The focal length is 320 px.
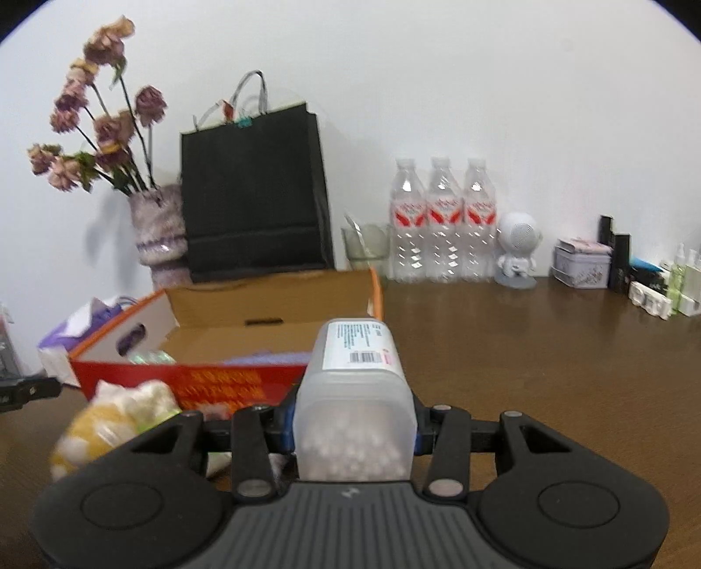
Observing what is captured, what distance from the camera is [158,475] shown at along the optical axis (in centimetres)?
5.3

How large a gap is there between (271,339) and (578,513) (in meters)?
0.406

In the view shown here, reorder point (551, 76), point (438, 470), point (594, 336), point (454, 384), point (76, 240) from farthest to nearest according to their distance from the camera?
point (76, 240)
point (551, 76)
point (594, 336)
point (454, 384)
point (438, 470)

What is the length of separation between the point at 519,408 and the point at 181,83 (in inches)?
32.49

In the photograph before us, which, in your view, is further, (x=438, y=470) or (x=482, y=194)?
(x=482, y=194)

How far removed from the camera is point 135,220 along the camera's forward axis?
20.20 inches

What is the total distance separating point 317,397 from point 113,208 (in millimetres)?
880

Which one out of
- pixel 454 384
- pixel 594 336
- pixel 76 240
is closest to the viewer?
pixel 454 384

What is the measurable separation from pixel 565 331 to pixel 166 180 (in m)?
0.802

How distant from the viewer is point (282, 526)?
4.5 cm

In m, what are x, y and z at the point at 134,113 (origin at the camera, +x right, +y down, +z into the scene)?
(-0.369, -0.347, 0.382)

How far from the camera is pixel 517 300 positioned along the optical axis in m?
0.474

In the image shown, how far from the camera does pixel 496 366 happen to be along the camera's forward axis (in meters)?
0.320

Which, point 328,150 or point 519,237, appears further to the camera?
point 328,150

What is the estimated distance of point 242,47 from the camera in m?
0.465

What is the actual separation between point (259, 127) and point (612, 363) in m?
0.602

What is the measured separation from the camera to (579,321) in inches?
15.23

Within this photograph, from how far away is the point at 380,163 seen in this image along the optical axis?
54.8 cm

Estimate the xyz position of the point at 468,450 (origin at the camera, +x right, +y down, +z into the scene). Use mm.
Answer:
(28, 32, 70)

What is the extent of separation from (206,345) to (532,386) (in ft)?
1.320

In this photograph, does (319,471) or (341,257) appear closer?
(319,471)

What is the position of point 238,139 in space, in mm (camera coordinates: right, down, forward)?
(-186, -295, 462)

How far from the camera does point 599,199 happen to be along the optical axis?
19.63 inches
